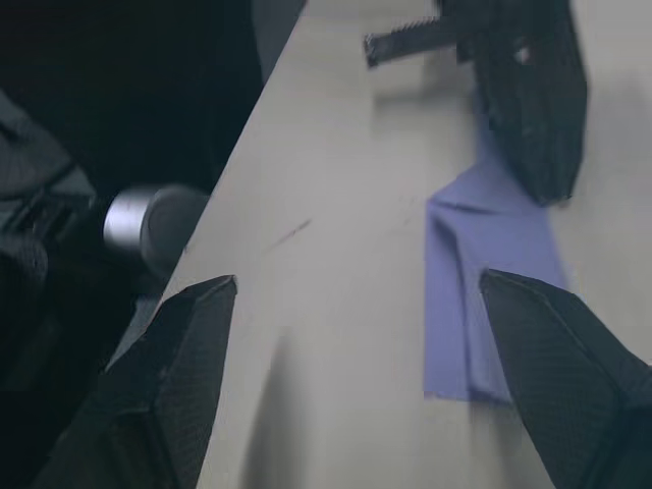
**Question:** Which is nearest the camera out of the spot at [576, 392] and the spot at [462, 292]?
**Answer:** the spot at [576, 392]

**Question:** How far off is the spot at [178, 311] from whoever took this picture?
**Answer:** ~7.4 centimeters

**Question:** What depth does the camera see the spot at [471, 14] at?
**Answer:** ~15.5 centimeters

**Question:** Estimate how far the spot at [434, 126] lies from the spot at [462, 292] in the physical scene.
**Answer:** ~8.8 centimeters

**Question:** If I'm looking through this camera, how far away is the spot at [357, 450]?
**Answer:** ~11.8 centimeters

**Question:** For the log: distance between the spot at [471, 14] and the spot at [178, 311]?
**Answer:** ~15.5 centimeters

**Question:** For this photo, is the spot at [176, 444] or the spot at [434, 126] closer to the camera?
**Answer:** the spot at [176, 444]

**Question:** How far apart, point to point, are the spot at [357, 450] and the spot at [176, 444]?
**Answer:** ~7.1 centimeters

